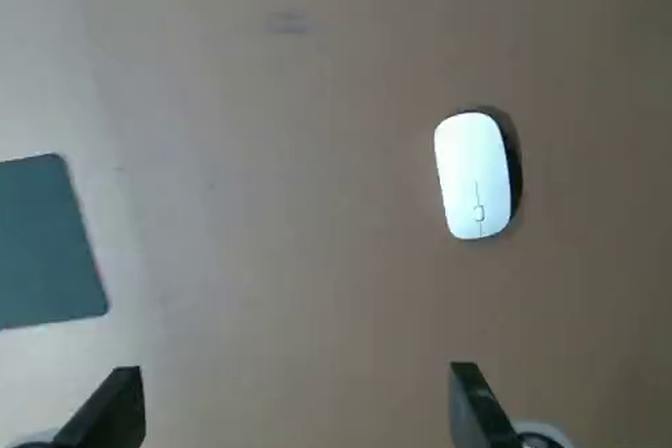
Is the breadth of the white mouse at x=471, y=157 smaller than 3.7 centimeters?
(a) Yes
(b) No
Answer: (b) No
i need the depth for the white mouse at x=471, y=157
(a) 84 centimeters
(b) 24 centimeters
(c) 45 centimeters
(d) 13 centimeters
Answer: (c) 45 centimeters
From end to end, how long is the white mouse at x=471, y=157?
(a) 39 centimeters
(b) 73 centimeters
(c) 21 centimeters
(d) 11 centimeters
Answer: (d) 11 centimeters
